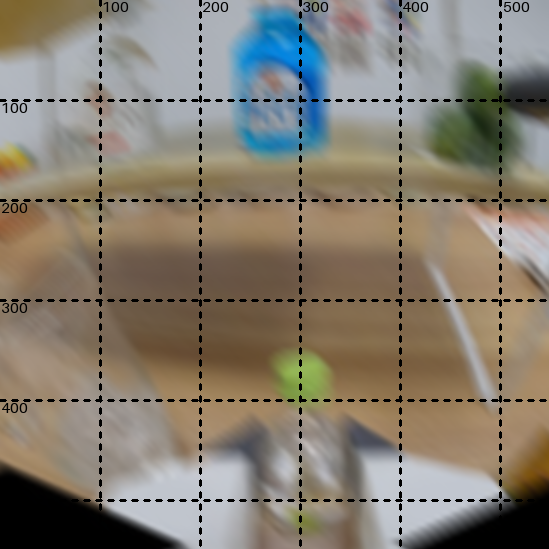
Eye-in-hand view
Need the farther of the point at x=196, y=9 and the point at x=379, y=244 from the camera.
The point at x=196, y=9
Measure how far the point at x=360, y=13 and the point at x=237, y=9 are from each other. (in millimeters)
Roughly 722 mm
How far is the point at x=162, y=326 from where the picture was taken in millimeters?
Roughly 290 mm
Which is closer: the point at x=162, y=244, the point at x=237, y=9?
The point at x=162, y=244
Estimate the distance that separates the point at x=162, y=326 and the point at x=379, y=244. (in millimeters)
Roughly 278 mm
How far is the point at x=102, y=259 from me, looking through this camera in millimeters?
Roughly 417 mm
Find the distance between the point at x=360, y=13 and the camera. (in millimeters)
Roughly 1351 mm
